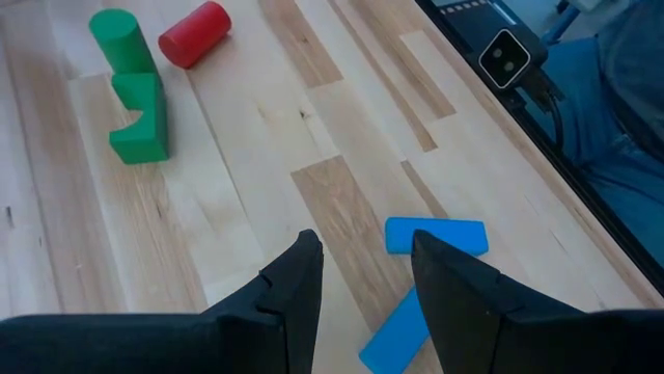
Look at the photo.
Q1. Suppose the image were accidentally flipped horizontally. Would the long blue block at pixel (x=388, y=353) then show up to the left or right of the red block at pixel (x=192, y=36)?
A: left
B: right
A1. A

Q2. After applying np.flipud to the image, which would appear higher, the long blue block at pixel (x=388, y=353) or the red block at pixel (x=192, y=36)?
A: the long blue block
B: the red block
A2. A

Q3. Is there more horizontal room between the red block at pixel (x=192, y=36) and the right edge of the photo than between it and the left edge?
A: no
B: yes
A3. B

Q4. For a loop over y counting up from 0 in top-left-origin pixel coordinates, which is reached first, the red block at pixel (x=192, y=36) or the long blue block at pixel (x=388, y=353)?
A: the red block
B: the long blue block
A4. A

